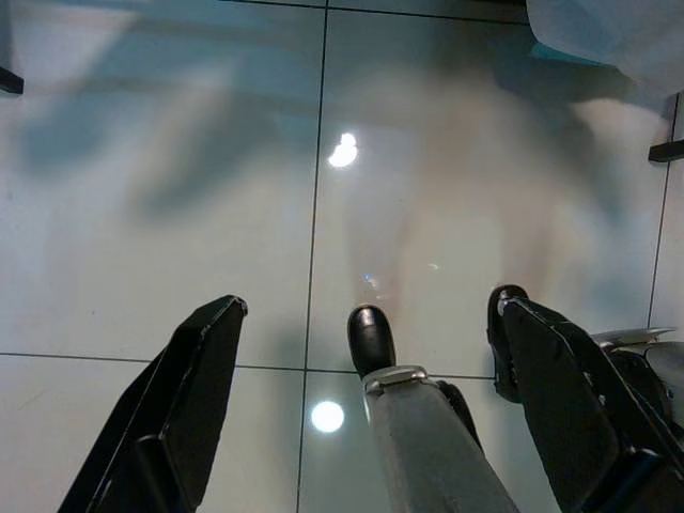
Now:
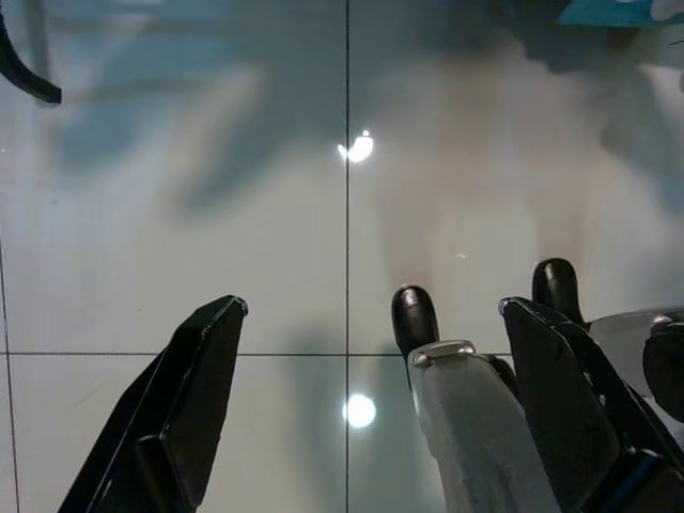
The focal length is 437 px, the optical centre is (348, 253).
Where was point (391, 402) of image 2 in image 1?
[347, 420]
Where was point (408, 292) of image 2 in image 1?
[365, 312]
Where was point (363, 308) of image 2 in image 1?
[324, 323]
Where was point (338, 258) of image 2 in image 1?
[301, 271]
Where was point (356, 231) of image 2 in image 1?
[320, 245]
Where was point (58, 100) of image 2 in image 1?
[19, 91]
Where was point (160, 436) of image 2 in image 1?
on the gripper
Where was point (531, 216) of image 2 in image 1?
[495, 239]
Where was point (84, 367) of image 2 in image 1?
[33, 369]
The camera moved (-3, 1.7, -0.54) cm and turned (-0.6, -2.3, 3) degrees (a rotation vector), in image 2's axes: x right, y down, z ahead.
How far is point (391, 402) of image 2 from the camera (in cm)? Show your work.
In image 1: (347, 420)
Lens distortion: small
Without the rotation = (347, 420) rotated by (0.6, 2.3, -3) degrees = (373, 414)
Disparity in x = 373 - 391 = -18 px
Pixels from centre = 373 - 348 = 25 px
Depth = (focal length · move right - pixels from centre · move ahead) / disparity = (437 · (-3) - 25 · (-0.54)) / (-18) = (-1311 - (-13.5)) / (-18) = -1297.5 / (-18) = 72.1 cm
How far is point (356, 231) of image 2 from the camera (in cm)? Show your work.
In image 1: (320, 245)
Lens distortion: small
Without the rotation = (320, 245) rotated by (0.6, 2.3, -3) degrees = (337, 241)
Disparity in x = 337 - 356 = -19 px
Pixels from centre = 337 - 348 = -11 px
Depth = (focal length · move right - pixels from centre · move ahead) / disparity = (437 · (-3) - (-11) · (-0.54)) / (-19) = (-1311 - 5.94) / (-19) = -1316.94 / (-19) = 69.3 cm
